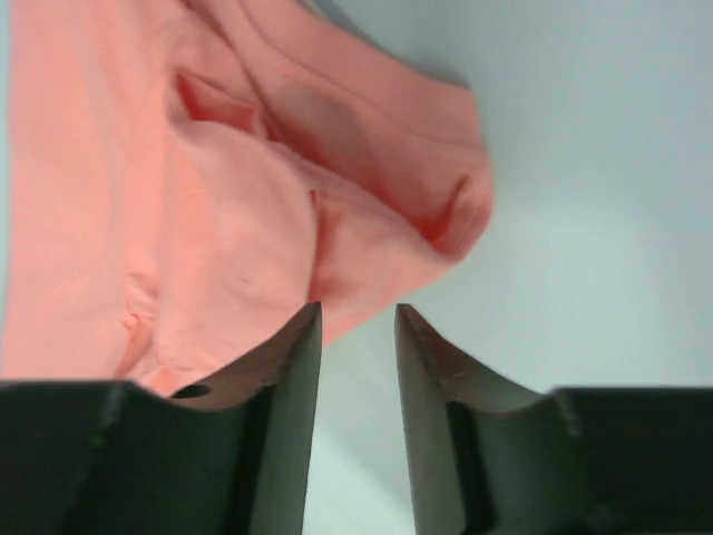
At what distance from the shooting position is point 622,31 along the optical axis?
15.7cm

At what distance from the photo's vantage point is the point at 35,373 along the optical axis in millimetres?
454

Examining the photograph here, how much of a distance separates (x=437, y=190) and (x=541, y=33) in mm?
71

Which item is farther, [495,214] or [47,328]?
[47,328]

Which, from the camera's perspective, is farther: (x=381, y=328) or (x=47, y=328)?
(x=47, y=328)

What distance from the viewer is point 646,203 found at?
0.181m

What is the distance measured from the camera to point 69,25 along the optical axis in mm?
226

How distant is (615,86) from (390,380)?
0.205 meters

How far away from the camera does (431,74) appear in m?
0.185

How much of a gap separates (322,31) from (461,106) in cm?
6.7

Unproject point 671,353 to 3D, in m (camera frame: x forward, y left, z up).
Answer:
(0.212, -0.150, -0.044)

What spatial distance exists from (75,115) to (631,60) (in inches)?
11.00

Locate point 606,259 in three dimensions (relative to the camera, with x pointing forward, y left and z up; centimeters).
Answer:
(19.8, -11.1, 0.2)

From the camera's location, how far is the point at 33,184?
0.981 ft

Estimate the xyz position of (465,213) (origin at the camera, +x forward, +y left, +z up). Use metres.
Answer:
(0.198, -0.047, 0.022)

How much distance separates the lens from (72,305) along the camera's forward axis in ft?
1.177

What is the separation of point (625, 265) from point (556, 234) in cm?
3.3

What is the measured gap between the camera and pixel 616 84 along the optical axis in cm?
16.4

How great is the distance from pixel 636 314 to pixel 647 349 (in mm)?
22

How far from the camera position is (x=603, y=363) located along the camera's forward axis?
230 millimetres

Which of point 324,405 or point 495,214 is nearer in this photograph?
point 495,214

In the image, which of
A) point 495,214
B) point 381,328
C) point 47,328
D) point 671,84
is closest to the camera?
point 671,84

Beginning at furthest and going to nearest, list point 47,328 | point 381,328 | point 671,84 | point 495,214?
point 47,328 > point 381,328 > point 495,214 > point 671,84
